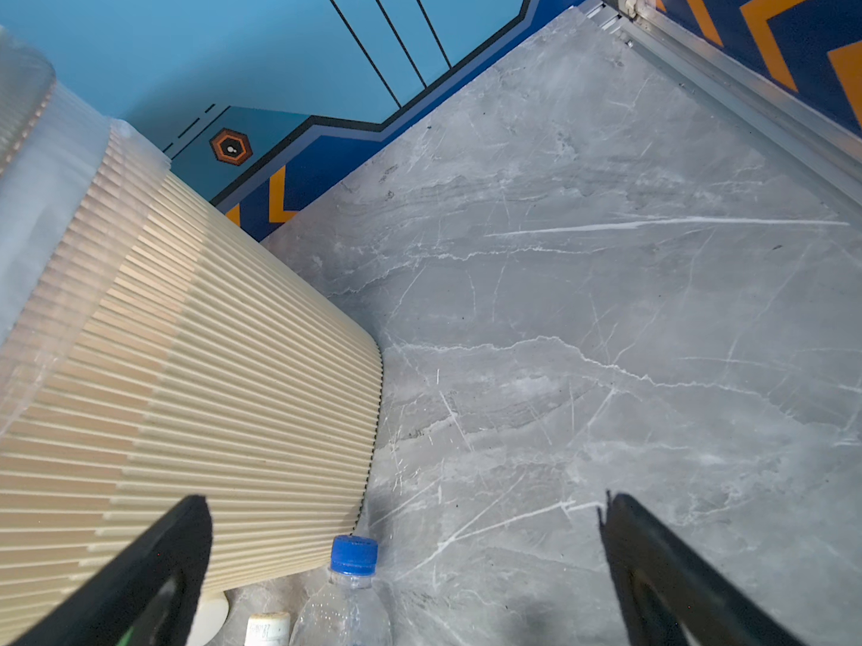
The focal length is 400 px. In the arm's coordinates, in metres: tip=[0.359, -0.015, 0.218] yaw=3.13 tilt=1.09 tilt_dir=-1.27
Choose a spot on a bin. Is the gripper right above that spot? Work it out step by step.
Bin: at (193, 373)
Going straight down, the gripper lands at: (570, 529)
Error right in the picture ≈ -0.134 m
Error up in the picture ≈ 0.063 m
Picture right, in the arm's axes = (cos(yaw), sin(yaw)) = (cos(3.13), sin(3.13)) = (-1.000, 0.012)
Picture up, in the arm's axes = (-sin(yaw), cos(yaw)) = (-0.012, -1.000)
Move = error right × picture right + error up × picture up = -0.134 × (-1.000, 0.012) + 0.063 × (-0.012, -1.000) = (0.133, -0.065) m
New position = tip + move = (0.359, -0.015) + (0.133, -0.065) = (0.492, -0.080) m
Distance to move = √(0.133² + (-0.065)²) = 0.148 m
Lined up (within 0.02 m)? 0.148 ≥ 0.02, so no
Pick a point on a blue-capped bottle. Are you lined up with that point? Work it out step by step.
Blue-capped bottle: at (351, 557)
Going straight down, the gripper lands at: (570, 529)
Error right in the picture ≈ -0.137 m
Error up in the picture ≈ -0.015 m
Picture right, in the arm's axes = (cos(yaw), sin(yaw)) = (cos(3.13), sin(3.13)) = (-1.000, 0.012)
Picture up, in the arm's axes = (-sin(yaw), cos(yaw)) = (-0.012, -1.000)
Move = error right × picture right + error up × picture up = -0.137 × (-1.000, 0.012) + (-0.015) × (-0.012, -1.000) = (0.137, 0.013) m
New position = tip + move = (0.359, -0.015) + (0.137, 0.013) = (0.496, -0.002) m
Distance to move = √(0.137² + 0.013²) = 0.138 m
Lined up (within 0.02 m)? 0.138 ≥ 0.02, so no
